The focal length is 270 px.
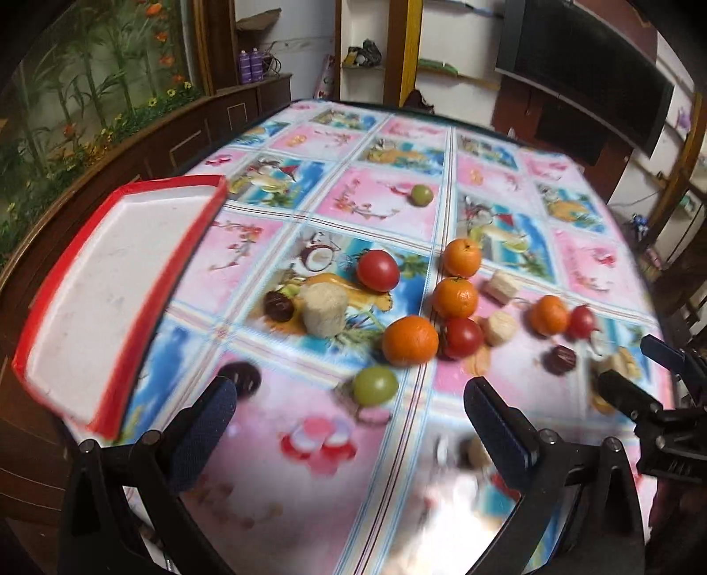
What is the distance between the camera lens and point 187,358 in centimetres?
17.9

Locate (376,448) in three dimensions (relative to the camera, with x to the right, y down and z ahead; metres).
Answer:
(0.016, 0.091, 0.149)

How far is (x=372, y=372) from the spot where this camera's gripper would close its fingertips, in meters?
0.032

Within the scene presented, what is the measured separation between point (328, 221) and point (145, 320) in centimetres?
19.8

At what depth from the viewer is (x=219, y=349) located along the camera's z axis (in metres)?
0.186

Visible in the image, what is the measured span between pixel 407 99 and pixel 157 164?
1338 mm

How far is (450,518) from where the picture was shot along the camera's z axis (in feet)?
0.385

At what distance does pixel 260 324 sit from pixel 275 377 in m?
0.045

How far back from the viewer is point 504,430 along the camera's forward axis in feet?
0.232

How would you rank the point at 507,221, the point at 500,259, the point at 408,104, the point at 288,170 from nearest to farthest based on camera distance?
the point at 500,259 < the point at 507,221 < the point at 288,170 < the point at 408,104

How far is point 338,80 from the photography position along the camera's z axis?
113.5 cm

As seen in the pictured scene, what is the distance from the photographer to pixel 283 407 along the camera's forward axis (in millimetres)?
163

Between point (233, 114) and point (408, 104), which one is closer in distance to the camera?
point (233, 114)

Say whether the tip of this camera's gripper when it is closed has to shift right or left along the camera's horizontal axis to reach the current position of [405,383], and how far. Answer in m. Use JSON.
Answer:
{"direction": "right", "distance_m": 0.037}

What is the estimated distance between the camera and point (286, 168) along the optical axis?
13.77 inches

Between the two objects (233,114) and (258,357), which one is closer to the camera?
(258,357)

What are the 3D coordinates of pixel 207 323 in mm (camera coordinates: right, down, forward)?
(-116, 19, 199)

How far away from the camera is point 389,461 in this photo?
14.4 centimetres

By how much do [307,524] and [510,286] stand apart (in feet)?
0.751

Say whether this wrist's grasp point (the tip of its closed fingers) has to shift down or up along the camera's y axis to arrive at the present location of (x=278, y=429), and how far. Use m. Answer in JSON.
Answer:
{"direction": "down", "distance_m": 0.047}

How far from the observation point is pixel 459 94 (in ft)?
3.750

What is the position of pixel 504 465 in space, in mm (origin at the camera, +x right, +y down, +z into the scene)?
(50, 54, 66)

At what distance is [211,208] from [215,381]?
22.3cm

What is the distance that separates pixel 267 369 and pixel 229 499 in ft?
0.310

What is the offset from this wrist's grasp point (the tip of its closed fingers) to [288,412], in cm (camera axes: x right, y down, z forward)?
(-4.0, 3.8, 3.1)

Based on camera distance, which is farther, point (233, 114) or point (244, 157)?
point (233, 114)

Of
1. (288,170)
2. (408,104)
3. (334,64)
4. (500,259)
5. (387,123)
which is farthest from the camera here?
(408,104)
